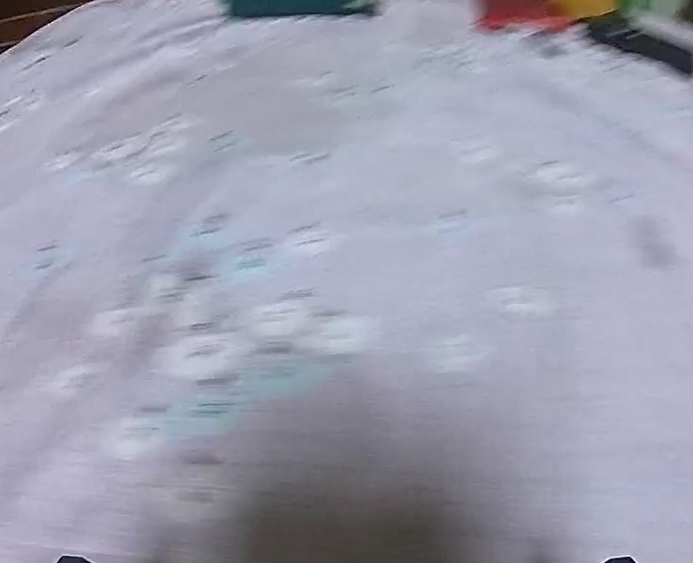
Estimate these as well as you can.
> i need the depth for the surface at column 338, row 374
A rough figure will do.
19 cm
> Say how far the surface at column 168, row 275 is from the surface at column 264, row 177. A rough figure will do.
8 cm
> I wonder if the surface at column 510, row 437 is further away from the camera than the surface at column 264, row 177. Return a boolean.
false
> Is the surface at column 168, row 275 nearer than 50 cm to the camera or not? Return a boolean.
true
